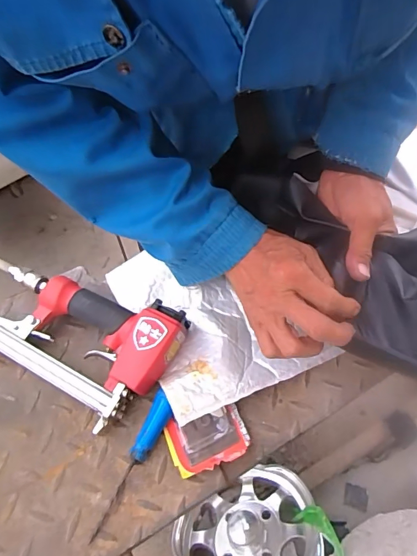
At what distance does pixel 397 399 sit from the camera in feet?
3.157

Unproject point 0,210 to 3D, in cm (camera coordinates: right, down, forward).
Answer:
(-82.8, -27.8, 170.8)

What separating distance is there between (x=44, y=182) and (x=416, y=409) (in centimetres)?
94.7

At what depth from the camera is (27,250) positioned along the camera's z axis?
1.596 meters

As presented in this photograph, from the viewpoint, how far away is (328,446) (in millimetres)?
933

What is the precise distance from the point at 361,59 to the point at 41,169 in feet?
0.912

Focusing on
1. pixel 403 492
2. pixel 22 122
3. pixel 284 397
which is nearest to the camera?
pixel 22 122

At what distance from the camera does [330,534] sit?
0.719m

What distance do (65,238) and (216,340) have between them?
1309 millimetres

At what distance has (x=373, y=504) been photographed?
2.835 ft

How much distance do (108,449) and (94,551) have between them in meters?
0.084

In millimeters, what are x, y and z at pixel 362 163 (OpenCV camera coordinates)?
(154, -115, 387)

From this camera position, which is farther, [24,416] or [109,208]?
[24,416]

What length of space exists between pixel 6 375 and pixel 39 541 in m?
0.170

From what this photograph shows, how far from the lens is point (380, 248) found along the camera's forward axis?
39.5cm

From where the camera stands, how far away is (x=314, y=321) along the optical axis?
34.8 cm

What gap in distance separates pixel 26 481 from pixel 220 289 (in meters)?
0.276

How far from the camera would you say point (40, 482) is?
0.418 m

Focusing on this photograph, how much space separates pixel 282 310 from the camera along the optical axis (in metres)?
0.356

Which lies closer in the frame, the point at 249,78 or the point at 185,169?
the point at 249,78

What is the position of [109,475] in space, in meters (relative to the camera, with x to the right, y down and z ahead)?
(-0.094, 0.191, 0.415)

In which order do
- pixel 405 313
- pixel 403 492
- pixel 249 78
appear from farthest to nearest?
1. pixel 403 492
2. pixel 405 313
3. pixel 249 78

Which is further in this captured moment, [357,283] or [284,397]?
[284,397]
